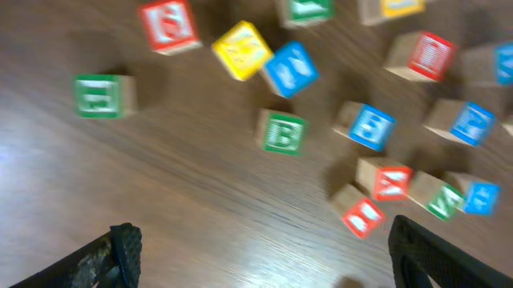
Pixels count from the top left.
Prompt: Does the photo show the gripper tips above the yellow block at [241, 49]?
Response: no

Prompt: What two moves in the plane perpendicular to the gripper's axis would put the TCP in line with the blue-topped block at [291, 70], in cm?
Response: 2.6 cm to the right, 3.7 cm up

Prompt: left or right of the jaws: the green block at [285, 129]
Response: right

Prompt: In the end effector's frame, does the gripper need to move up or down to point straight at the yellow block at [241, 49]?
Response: up

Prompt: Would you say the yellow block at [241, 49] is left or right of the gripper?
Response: left

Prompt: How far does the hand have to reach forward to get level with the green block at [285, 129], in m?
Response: 0.117 m

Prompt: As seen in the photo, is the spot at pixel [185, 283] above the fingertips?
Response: no

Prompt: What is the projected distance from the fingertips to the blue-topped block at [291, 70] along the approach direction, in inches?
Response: 5.0 in

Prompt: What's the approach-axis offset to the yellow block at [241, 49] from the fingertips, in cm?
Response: 12.5 cm

